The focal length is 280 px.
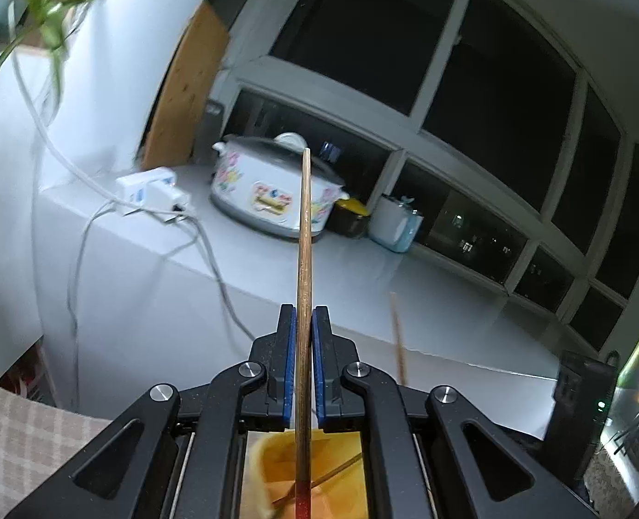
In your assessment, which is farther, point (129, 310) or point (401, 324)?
point (401, 324)

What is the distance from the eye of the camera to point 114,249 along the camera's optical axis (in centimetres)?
29.2

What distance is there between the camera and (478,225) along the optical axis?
1.110m

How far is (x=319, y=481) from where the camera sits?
0.787 feet

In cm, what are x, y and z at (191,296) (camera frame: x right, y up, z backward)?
(-15.4, -4.6, -31.9)

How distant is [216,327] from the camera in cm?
33.5

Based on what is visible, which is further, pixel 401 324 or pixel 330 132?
pixel 330 132

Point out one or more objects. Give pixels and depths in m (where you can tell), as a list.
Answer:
- yellow bowl (333, 499)
- rice cooker (273, 194): 0.475 m

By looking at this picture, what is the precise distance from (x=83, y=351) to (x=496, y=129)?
4.868ft

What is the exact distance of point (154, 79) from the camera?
1.405 feet

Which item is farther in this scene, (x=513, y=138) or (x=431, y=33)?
(x=513, y=138)

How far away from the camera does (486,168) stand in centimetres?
100.7

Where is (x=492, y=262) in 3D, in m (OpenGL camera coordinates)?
(0.827, -0.023, -1.184)

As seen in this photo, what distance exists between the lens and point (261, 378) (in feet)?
0.234

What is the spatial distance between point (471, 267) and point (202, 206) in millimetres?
1152

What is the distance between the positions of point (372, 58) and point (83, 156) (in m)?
0.975

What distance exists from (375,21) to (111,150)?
3.337ft

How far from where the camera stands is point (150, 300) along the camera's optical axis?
317 millimetres
